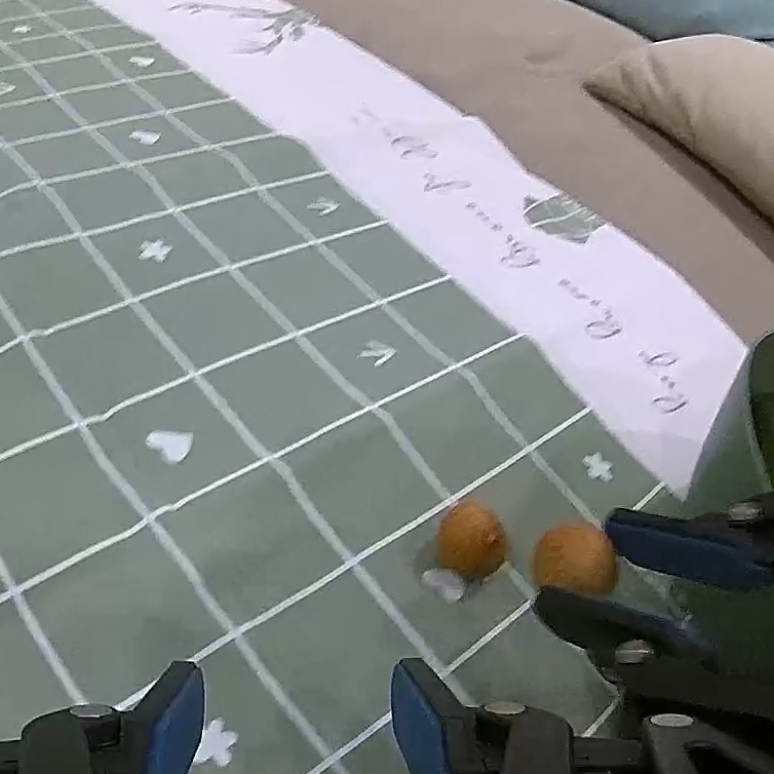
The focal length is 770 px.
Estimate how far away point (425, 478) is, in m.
0.280
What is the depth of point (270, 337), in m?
0.305
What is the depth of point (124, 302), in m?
0.299
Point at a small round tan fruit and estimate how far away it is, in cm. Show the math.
Pixel: (472, 544)
Edges: (439, 524), (505, 557)
Span in the image = √((505 − 439)² + (557 − 524)²) = 74 px
Physical span ≈ 2.5 cm
Depth = focal length × physical span ÷ span in the image = 770 × 2.5 ÷ 74 = 26.0 cm
